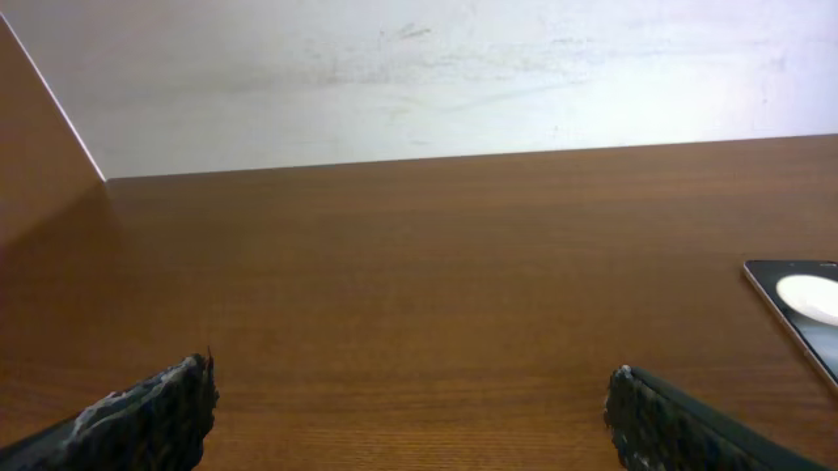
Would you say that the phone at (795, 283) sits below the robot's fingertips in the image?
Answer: No.
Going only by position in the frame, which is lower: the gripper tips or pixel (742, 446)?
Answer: Pixel (742, 446) is lower in the frame.
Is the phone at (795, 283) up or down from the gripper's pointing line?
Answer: It's down in the gripper's frame.
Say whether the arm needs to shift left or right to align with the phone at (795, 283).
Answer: For the phone at (795, 283), it's right.
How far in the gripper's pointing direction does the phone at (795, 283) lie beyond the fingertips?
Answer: Estimated 215 millimeters.
